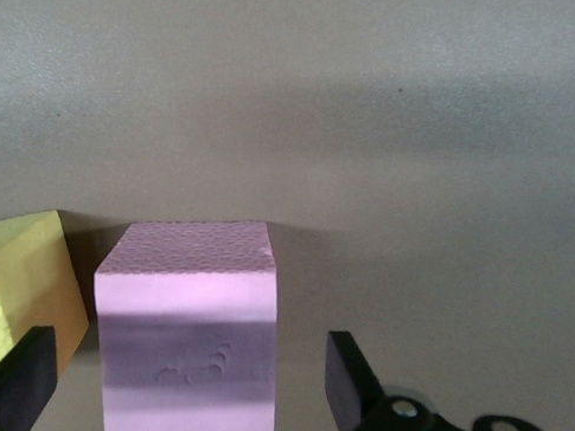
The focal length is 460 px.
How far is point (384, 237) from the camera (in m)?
0.20
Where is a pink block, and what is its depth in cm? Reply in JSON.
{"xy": [186, 290], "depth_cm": 15.0}
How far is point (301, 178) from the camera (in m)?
0.20
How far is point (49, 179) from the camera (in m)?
0.21
